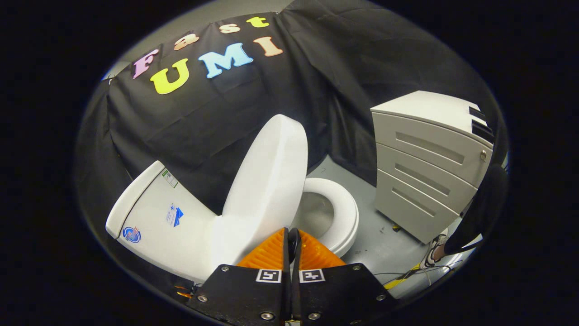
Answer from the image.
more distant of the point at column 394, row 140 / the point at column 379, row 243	the point at column 379, row 243
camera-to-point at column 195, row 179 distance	94.0 centimetres
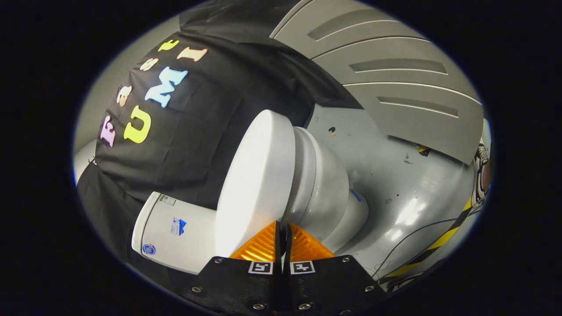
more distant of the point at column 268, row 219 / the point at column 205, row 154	the point at column 205, row 154
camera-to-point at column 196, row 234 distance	33.4 centimetres
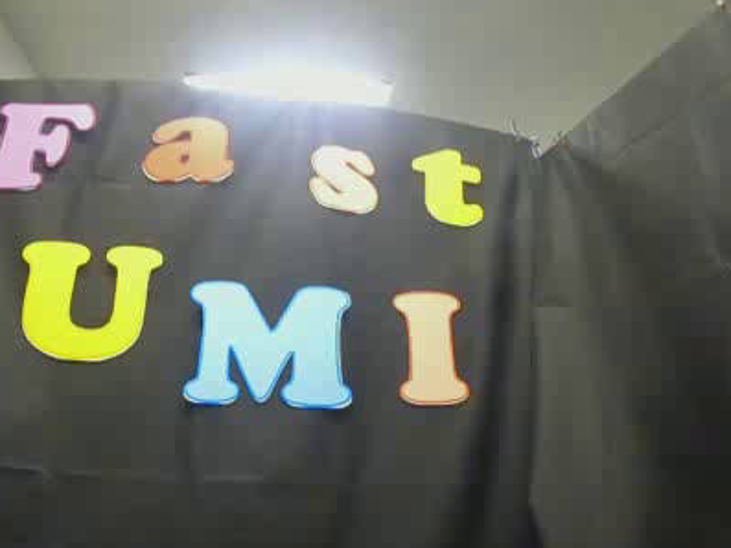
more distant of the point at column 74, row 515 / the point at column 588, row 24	the point at column 588, row 24
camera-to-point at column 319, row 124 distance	159.7 centimetres
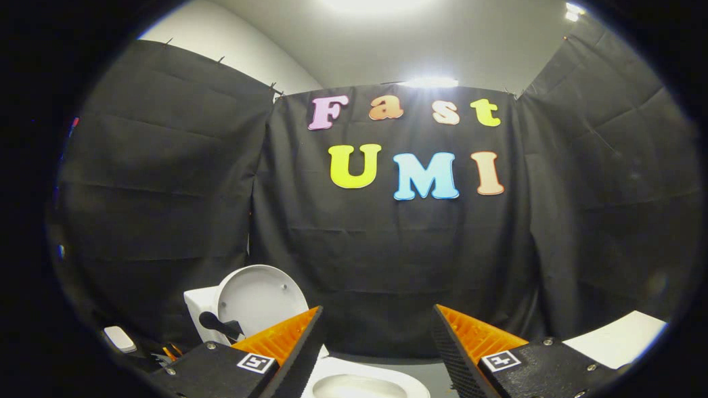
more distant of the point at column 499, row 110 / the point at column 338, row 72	the point at column 338, row 72
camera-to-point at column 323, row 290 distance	117.2 centimetres
